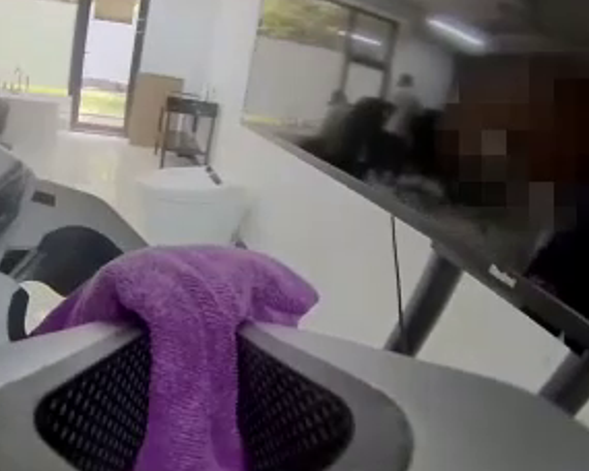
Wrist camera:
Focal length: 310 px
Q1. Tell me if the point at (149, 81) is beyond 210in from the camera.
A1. no

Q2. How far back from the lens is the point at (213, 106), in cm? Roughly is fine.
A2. 256cm

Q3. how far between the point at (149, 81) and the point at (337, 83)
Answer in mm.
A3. 3543mm

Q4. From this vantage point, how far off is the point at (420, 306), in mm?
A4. 454mm

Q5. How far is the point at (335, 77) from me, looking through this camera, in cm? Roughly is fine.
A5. 38cm

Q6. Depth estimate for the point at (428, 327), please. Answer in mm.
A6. 461mm

